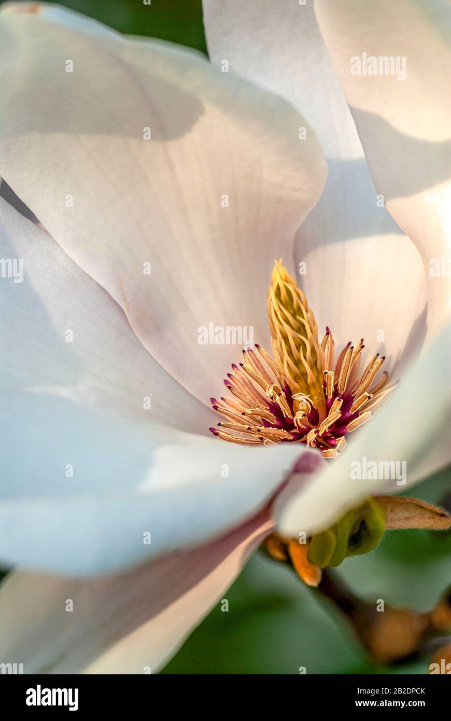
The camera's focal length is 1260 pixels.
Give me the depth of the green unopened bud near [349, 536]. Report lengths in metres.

Looks like 0.168 m.

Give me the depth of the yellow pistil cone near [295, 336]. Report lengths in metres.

Looks like 0.193 m.

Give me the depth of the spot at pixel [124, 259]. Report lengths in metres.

Looks like 0.193 m.

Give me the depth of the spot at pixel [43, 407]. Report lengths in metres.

Looks like 0.163 m.

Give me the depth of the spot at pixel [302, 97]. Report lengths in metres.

Looks like 0.204 m.

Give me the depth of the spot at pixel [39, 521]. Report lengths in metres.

Looks like 0.142 m.

